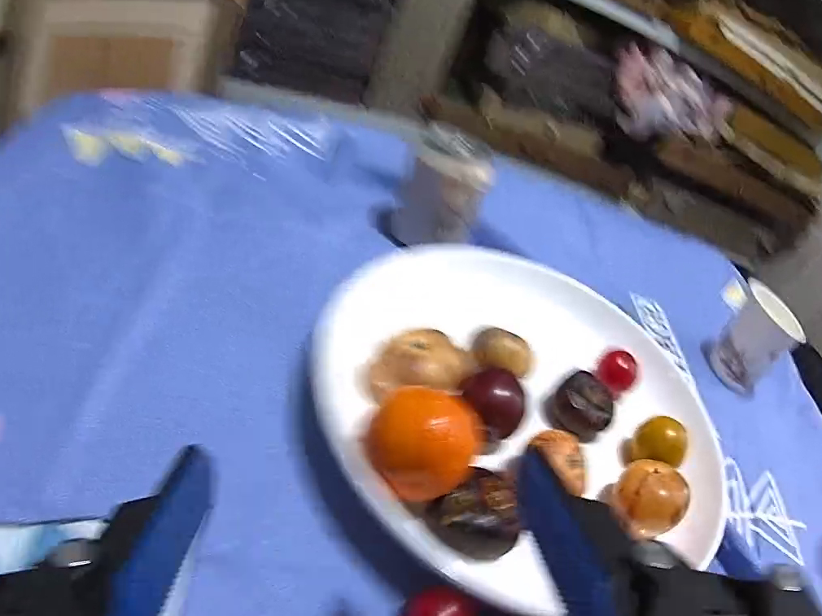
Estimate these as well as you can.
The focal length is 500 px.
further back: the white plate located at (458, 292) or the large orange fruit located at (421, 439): the white plate
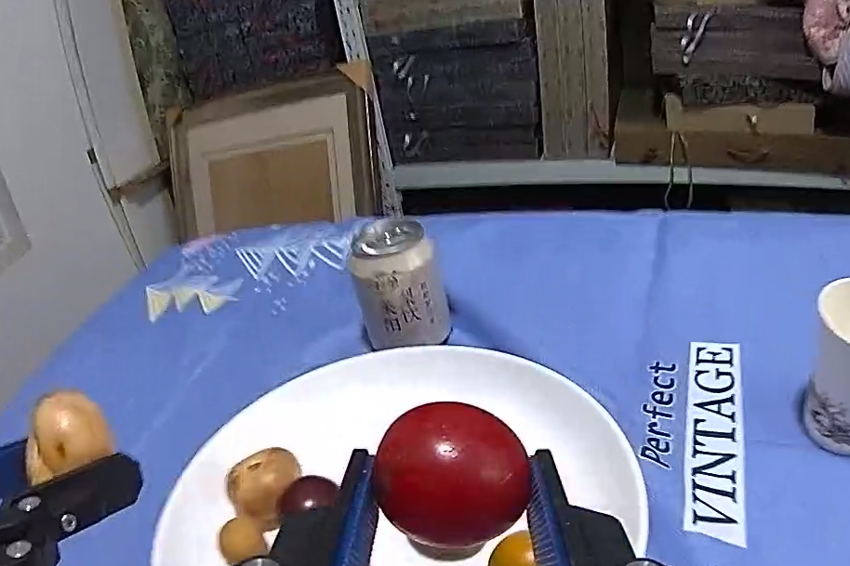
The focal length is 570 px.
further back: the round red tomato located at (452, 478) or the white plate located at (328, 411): the white plate
